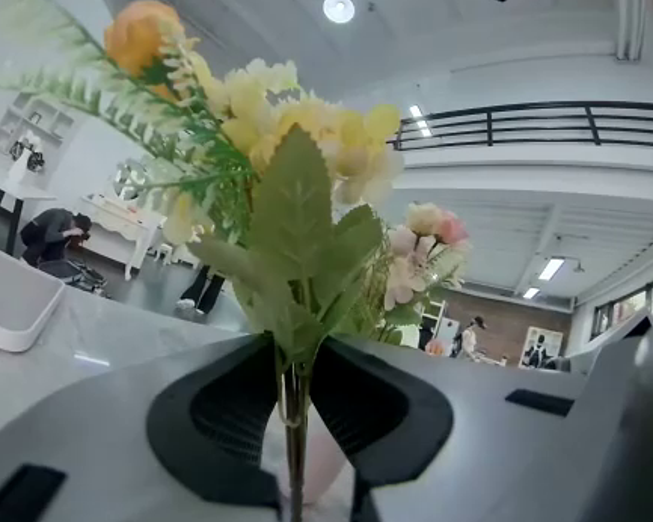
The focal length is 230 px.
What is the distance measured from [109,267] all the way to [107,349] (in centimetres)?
302.6

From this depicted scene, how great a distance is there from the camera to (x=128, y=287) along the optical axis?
200.3 cm

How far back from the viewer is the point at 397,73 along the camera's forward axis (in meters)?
3.556

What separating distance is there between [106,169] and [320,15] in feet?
14.895

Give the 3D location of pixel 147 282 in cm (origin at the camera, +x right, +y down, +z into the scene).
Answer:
(-233.3, 37.3, 247.6)

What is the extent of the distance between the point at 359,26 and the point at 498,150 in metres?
3.450

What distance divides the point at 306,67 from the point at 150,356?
5.820m

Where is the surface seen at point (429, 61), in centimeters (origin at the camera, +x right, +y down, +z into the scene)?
(201.1, -346.2, 305.0)

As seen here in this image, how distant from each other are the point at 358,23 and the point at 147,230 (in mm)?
4897

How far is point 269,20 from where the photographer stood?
2.961m

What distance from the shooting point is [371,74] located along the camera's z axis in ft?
12.347

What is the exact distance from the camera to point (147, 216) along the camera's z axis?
228.4cm

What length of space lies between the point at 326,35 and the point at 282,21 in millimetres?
967

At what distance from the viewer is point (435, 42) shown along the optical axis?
270.5 cm

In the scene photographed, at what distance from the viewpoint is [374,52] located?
3.278 metres

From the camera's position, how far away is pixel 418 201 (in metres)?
2.722

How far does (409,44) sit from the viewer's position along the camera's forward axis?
9.591ft

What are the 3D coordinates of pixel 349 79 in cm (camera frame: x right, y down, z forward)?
(62.3, -389.0, 401.8)
